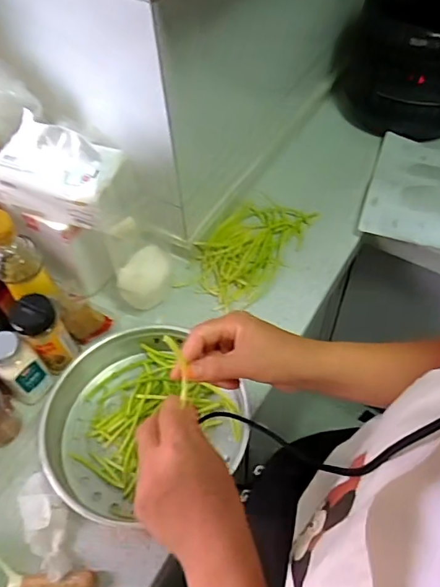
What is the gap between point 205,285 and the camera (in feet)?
2.638

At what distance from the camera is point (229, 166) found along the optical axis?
123.9 centimetres

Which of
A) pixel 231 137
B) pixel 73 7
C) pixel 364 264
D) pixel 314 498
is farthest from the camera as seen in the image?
pixel 231 137

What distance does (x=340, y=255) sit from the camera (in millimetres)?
837

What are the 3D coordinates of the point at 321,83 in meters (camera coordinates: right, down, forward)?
(0.235, -0.487, 1.086)

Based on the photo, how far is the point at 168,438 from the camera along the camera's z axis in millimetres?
364

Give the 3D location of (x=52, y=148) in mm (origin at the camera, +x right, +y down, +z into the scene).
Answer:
(-212, -185, 613)

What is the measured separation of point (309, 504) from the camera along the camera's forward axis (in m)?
0.420

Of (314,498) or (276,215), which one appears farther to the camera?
(276,215)

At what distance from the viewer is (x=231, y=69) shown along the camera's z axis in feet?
3.308

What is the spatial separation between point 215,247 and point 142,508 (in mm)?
516

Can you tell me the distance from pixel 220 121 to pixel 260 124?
0.101 meters

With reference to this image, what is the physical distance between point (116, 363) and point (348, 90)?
2.695 ft

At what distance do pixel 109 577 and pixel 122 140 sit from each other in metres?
0.604

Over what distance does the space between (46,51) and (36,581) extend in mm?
660

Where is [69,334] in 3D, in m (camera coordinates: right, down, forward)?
(-0.217, 0.058, 0.698)

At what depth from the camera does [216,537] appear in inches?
13.18

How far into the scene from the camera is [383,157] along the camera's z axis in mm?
961

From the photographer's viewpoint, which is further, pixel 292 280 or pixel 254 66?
pixel 254 66

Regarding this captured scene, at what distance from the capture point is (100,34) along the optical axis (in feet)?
1.996

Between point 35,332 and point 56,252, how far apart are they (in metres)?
0.162

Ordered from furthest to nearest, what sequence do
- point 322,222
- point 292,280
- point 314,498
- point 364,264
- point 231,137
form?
1. point 231,137
2. point 364,264
3. point 322,222
4. point 292,280
5. point 314,498

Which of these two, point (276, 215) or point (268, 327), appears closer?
point (268, 327)
